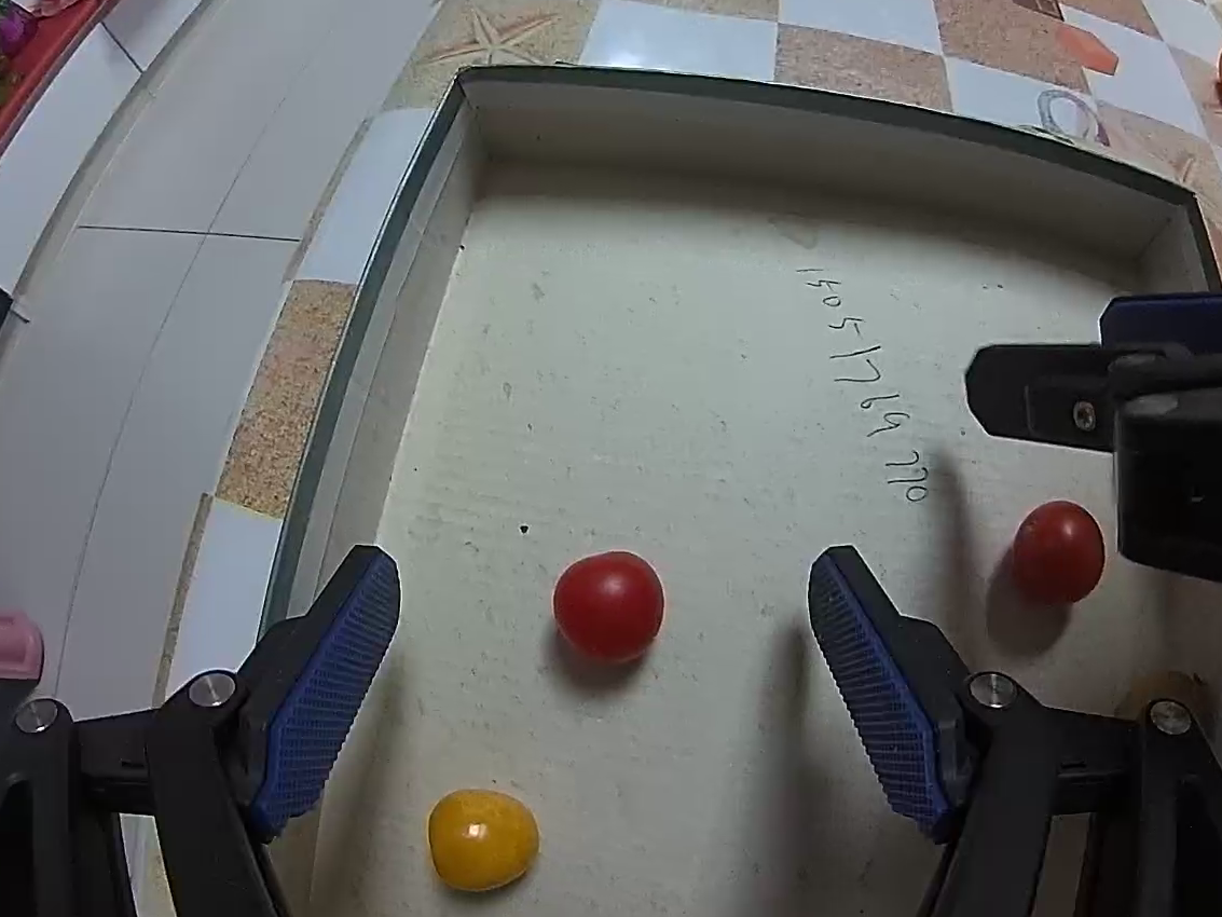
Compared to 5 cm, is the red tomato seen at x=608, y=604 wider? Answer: no
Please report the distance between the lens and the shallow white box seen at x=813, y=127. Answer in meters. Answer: 0.153 m
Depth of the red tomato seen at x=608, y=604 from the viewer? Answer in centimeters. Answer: 11.9 cm
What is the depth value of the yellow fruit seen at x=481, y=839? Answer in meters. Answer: 0.103 m
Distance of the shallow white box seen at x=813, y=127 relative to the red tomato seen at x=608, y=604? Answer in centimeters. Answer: 12.2 cm
